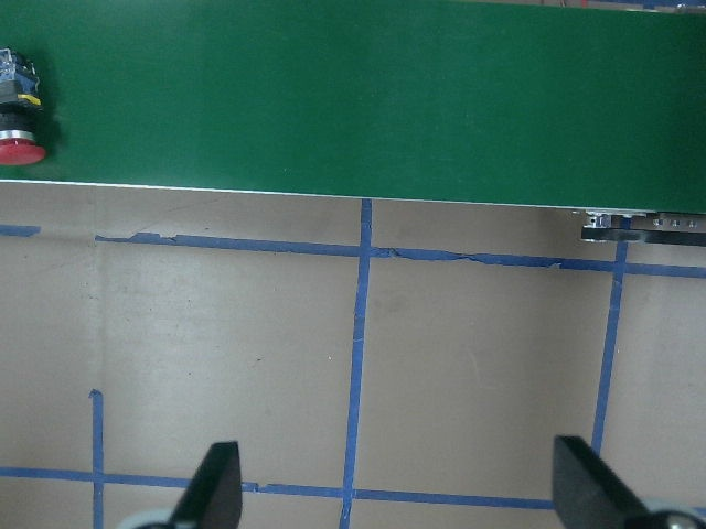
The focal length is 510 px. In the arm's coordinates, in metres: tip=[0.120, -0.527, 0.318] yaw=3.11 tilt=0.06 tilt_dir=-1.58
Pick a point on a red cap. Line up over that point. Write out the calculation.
Red cap: at (18, 151)
Spot straight below the gripper: (369, 307)
Gap right in the image ≈ -0.257 m
Gap up in the image ≈ 0.134 m
Image right, in the arm's axes = (cos(yaw), sin(yaw)) = (cos(3.11), sin(3.11)) = (-1.000, 0.032)
Image up, in the arm's axes = (-sin(yaw), cos(yaw)) = (-0.032, -1.000)
Move = gap right · image right + gap up · image up = -0.257 · (-1.000, 0.032) + 0.134 · (-0.032, -1.000) = (0.253, -0.142) m
Goal = tip + move = (0.120, -0.527) + (0.253, -0.142) = (0.373, -0.669) m
Length of the move = √(0.253² + (-0.142)²) = 0.290 m
Lined up already (within 0.02 m)? 0.290 ≥ 0.02, so no
